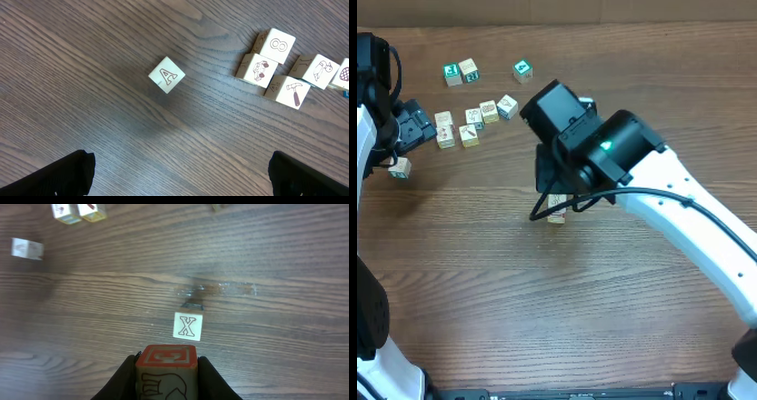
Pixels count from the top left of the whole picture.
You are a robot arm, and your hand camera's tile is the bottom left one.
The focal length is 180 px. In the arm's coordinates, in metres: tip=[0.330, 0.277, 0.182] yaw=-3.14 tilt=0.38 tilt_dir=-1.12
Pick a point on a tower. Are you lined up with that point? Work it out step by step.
Tower: at (187, 326)
Where the gripper would land: (172, 366)
Gap right in the picture ~ -0.001 m
Gap up in the picture ~ -0.001 m
Picture right, in the arm's axes = (cos(yaw), sin(yaw)) = (cos(-3.14), sin(-3.14)) = (-1.000, -0.002)
Picture up, in the arm's axes = (-sin(yaw), cos(yaw)) = (0.002, -1.000)
Move = gap right * picture right + gap up * picture up = -0.001 * (-1.000, -0.002) + (-0.001) * (0.002, -1.000) = (0.001, 0.001) m
Goal = tip + move = (0.330, 0.277) + (0.001, 0.001) = (0.331, 0.278) m
Distance to move = sqrt(0.001**2 + 0.001**2) = 0.001 m
Lined up (within 0.02 m)? 0.001 < 0.02, so yes
